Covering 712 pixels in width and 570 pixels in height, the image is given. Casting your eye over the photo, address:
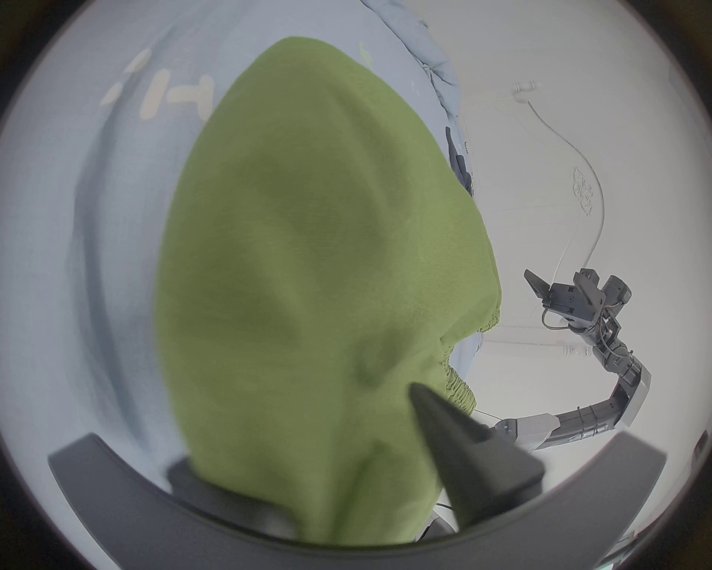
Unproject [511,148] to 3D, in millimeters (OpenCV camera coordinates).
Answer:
(774, -680, 657)

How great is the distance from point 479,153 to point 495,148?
3.48 inches

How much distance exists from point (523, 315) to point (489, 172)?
2.321 feet

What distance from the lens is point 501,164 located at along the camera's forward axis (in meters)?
0.705

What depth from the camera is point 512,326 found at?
27.90 inches

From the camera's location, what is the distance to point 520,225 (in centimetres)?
68.0

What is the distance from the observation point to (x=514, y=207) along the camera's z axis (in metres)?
0.691

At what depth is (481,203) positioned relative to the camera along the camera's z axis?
78.9 centimetres

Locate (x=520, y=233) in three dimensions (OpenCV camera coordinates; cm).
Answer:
(74.1, -23.3, 68.1)

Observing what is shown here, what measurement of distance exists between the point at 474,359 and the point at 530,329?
0.959 feet

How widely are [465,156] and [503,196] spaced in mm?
265

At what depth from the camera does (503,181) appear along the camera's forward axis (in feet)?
2.331

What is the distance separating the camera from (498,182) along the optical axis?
725 millimetres

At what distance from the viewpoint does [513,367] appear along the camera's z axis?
62.7 centimetres

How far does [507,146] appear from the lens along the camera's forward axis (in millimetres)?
669

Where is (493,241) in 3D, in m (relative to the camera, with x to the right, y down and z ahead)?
(0.638, -0.203, 0.762)
